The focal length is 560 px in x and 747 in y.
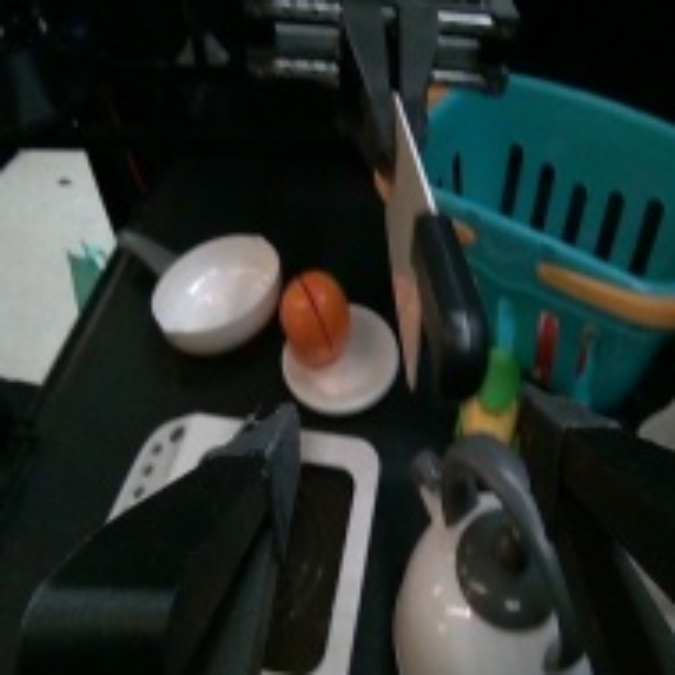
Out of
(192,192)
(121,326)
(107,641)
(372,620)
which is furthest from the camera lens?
(192,192)

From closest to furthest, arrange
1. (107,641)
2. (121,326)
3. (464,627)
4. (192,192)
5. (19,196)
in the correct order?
(107,641) < (464,627) < (121,326) < (192,192) < (19,196)

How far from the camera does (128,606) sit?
74 mm

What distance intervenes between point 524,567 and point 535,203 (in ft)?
1.21

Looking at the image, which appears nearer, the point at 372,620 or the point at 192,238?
the point at 372,620

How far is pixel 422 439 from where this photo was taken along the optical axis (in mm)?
419

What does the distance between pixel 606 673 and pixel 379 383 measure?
13.60 inches

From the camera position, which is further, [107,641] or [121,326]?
[121,326]

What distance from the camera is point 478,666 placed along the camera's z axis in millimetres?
272

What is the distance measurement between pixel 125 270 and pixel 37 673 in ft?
1.79

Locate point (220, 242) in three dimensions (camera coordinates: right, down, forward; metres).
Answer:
(-0.115, -0.071, 0.563)

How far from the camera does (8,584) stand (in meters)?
0.37

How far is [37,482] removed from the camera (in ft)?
1.38

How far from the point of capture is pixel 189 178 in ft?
2.29

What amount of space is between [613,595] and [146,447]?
356 mm

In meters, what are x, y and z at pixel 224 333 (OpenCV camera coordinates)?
(-0.094, -0.002, 0.476)

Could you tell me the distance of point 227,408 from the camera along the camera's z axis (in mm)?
453

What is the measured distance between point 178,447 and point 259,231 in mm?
261

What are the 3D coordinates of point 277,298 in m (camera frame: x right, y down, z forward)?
(-0.054, -0.026, 0.510)

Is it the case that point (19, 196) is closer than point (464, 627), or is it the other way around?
point (464, 627)

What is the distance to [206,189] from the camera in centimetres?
68.0

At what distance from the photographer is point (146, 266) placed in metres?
0.58

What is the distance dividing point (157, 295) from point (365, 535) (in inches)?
10.46
